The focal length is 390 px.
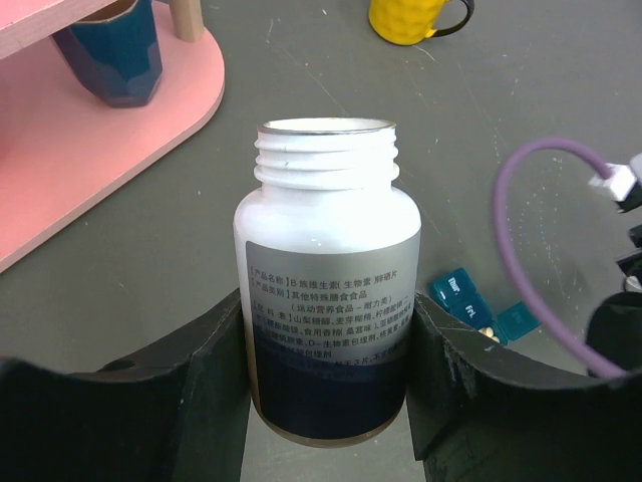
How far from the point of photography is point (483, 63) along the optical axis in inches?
20.45

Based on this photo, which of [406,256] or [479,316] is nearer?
[406,256]

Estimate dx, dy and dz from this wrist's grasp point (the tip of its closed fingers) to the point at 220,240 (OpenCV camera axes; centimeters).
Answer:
(-10.3, -2.0, 23.0)

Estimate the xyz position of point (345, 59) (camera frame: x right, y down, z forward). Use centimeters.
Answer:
(2.4, -22.3, 47.9)

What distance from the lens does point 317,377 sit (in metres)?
0.10

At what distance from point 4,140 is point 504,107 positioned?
1.787ft

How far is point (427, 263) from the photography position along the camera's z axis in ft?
1.35

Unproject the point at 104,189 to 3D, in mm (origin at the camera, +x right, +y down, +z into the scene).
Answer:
(-201, -48, 353)

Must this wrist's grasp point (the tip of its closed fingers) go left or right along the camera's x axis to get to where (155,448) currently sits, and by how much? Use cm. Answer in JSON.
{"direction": "left", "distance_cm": 2.8}

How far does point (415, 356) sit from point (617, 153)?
0.56 metres

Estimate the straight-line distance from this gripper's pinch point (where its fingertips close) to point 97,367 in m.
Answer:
0.28

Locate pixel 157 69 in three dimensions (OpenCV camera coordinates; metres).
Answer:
(-0.153, -0.156, 0.354)

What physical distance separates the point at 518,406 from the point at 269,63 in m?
0.47

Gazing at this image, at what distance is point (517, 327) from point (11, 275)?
0.46 meters

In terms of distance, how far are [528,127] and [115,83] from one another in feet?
1.54

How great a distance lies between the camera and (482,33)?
0.54 meters

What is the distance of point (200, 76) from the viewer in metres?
0.40

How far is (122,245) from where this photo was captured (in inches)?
14.19

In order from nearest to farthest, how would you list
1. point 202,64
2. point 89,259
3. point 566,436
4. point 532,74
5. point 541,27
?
point 566,436
point 89,259
point 202,64
point 532,74
point 541,27

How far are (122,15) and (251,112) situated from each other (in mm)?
168

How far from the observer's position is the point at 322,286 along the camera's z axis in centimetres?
9.4

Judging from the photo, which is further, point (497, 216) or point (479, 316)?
point (497, 216)

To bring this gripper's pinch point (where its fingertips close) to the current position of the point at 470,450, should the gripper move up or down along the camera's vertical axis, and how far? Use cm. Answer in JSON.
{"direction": "down", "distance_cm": 2.0}

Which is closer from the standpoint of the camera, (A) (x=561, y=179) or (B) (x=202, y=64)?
(B) (x=202, y=64)

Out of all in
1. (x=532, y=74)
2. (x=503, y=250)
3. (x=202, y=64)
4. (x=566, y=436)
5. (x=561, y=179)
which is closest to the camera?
(x=566, y=436)

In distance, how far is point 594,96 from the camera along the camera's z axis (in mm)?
539

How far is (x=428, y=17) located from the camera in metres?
0.46
